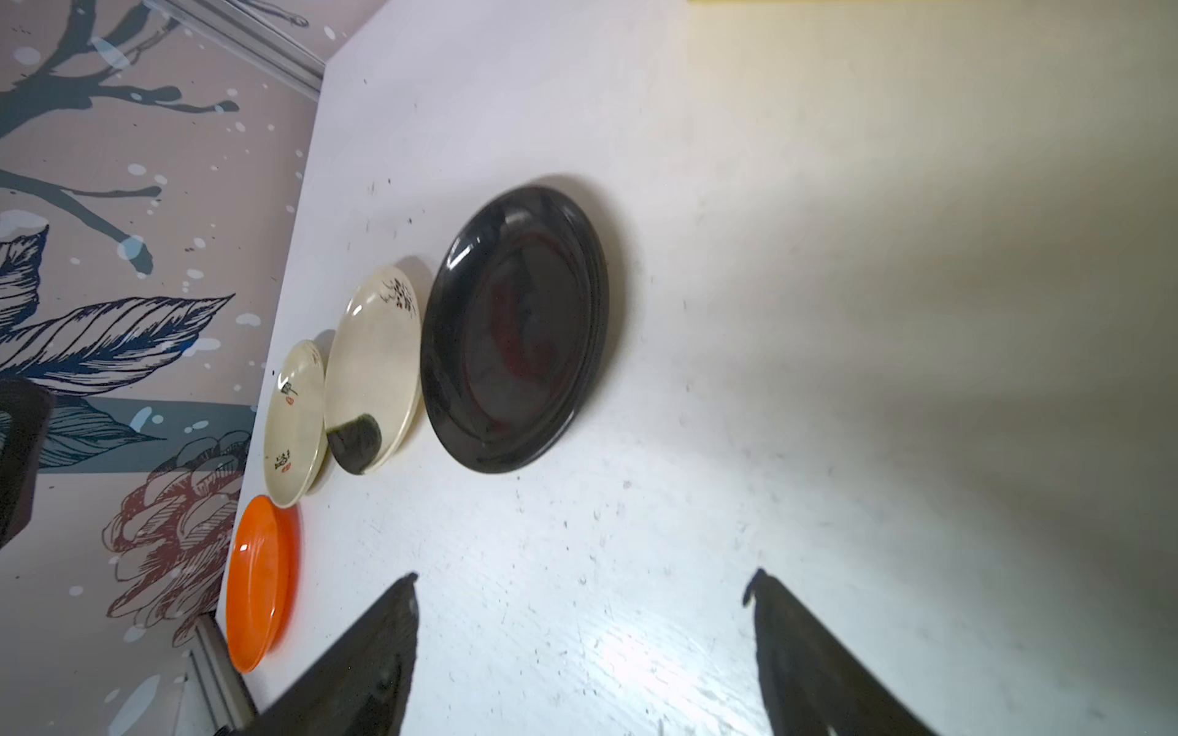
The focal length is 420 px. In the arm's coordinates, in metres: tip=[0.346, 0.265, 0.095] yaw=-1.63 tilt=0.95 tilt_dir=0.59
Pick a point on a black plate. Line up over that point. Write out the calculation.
Black plate: at (516, 329)
Where the gripper would land: (724, 546)
Error right in the image ≈ -0.110 m
Error up in the image ≈ 0.102 m
Image right, in the arm's axes = (cos(yaw), sin(yaw)) = (cos(-1.63), sin(-1.63)) = (-0.059, -0.998)
Image up, in the arm's axes = (-sin(yaw), cos(yaw)) = (0.998, -0.059)
Move = error right × image right + error up × image up = -0.110 × (-0.059, -0.998) + 0.102 × (0.998, -0.059) = (0.108, 0.104) m
Goal = tip + move = (0.346, 0.265) + (0.108, 0.104) = (0.454, 0.369) m
Length of the move = √(0.108² + 0.104²) = 0.150 m
Lined up to begin with (within 0.02 m)? 0.150 ≥ 0.02, so no
